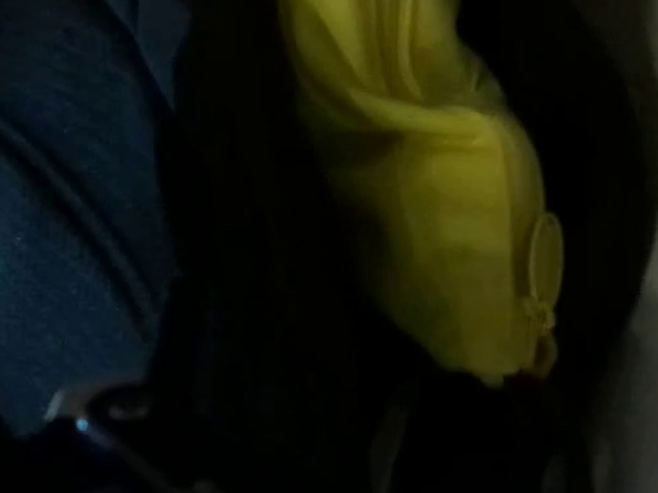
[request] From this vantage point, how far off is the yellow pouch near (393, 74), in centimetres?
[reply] 24.7 cm
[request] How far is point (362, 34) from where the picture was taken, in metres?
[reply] 0.241 m
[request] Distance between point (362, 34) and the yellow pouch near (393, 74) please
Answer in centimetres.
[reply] 1.4 cm
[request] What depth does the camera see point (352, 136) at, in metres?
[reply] 0.248 m
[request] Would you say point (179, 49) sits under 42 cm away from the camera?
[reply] Yep
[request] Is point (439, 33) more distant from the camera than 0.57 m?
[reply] Nope
